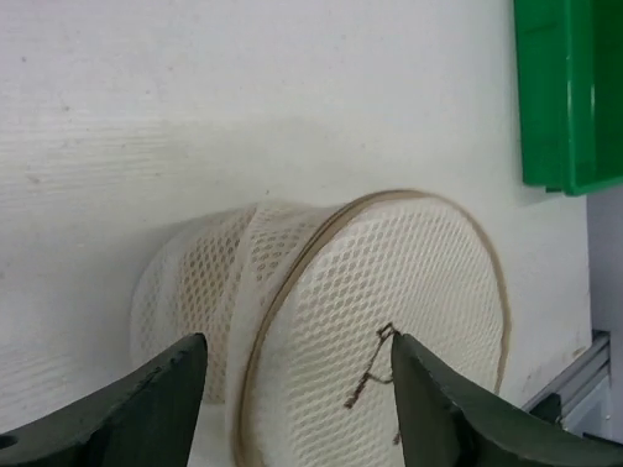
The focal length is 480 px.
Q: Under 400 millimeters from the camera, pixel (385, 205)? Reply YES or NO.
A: YES
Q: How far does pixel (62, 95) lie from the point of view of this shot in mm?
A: 255
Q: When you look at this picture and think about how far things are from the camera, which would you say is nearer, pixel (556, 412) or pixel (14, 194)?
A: pixel (14, 194)
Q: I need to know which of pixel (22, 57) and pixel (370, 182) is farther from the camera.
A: pixel (370, 182)
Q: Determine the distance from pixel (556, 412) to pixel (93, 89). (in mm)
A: 632
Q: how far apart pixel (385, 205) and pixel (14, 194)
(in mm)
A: 182
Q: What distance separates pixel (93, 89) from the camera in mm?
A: 264
